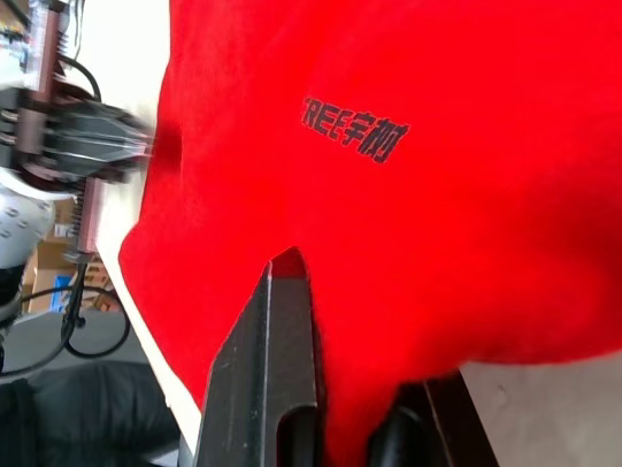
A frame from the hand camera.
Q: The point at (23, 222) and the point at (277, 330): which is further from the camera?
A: The point at (23, 222).
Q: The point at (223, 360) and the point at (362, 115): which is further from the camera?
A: The point at (362, 115).
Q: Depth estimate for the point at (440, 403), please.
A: 6.1 centimetres.
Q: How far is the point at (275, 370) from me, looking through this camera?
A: 5.9 centimetres.
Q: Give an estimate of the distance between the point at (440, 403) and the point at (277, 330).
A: 2.4 centimetres.
